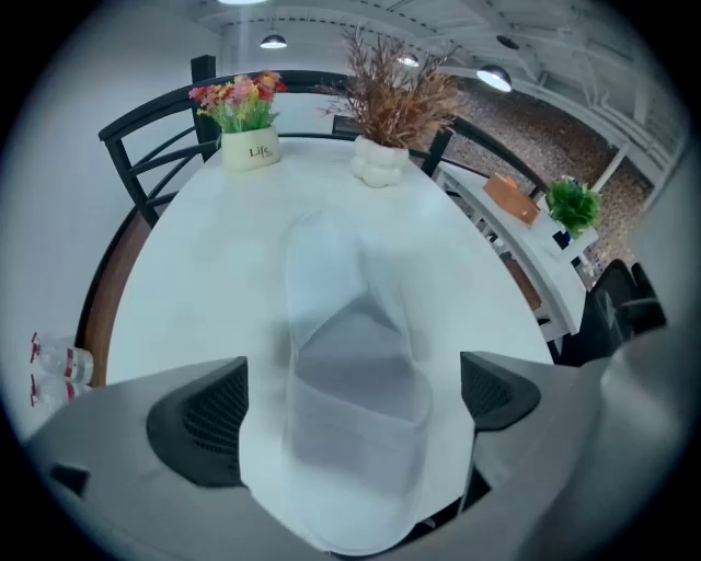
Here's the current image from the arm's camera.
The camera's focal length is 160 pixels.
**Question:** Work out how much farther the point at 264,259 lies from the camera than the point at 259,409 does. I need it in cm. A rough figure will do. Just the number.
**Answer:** 7

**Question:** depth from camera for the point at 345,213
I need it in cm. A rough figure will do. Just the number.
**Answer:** 24

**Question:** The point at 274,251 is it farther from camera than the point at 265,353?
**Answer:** Yes

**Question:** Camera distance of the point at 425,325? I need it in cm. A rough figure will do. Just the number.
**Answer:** 16

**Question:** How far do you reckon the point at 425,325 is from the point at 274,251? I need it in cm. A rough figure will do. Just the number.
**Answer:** 18

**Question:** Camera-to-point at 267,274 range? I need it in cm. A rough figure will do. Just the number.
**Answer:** 16

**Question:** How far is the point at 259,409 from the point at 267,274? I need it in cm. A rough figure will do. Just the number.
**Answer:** 12

